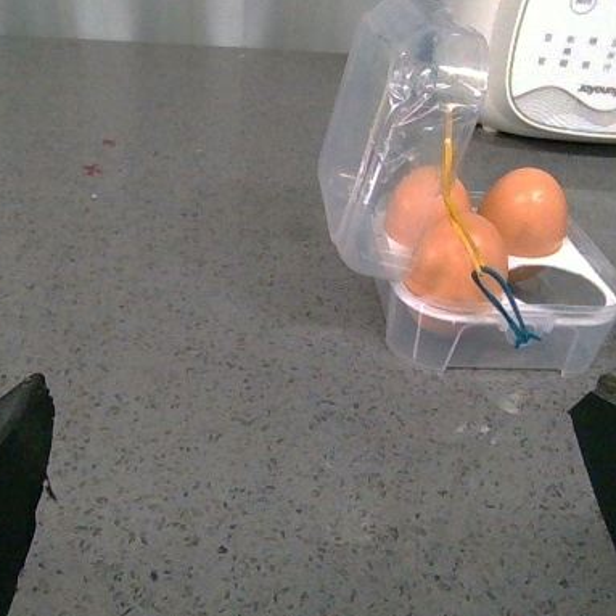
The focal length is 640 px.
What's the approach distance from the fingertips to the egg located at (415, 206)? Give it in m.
0.135 metres.

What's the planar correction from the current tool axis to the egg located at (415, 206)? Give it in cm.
4.9 centimetres to the right; 3.0 centimetres down.

